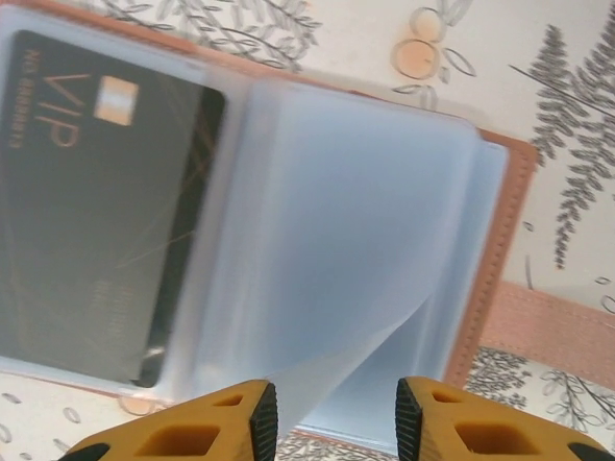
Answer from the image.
Q: So how far away from us is the black VIP credit card at (107, 148) in this picture? (in centimeters) No need to be exact. Spell it out.
A: eleven centimetres
Q: The gripper needs to line up with the black VIP credit card at (107, 148); what side-to-side move does that take? (in centimeters) No need to be exact. Spell it out.
A: left: six centimetres
Q: Wrist camera view: which way, up or down, to aim the gripper at the black VIP credit card at (107, 148)?
A: up
